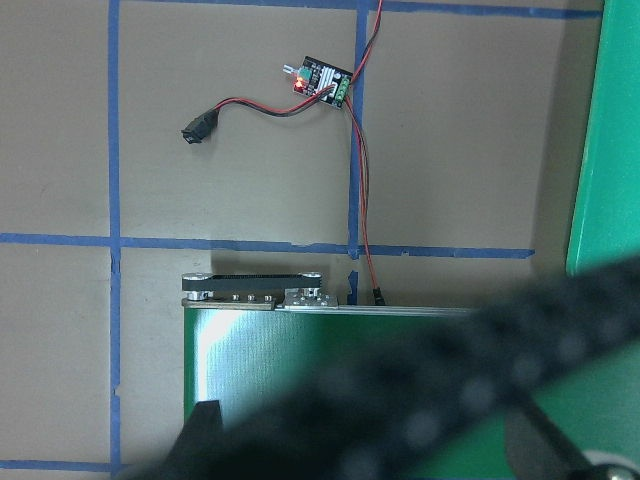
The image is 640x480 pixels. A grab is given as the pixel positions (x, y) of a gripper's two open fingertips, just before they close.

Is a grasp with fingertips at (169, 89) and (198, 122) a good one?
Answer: No

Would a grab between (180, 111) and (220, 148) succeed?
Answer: Yes

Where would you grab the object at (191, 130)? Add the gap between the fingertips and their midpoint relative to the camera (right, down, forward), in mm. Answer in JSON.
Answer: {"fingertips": [[187, 113], [217, 141]], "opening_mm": 40, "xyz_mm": [-118, -112, 454]}

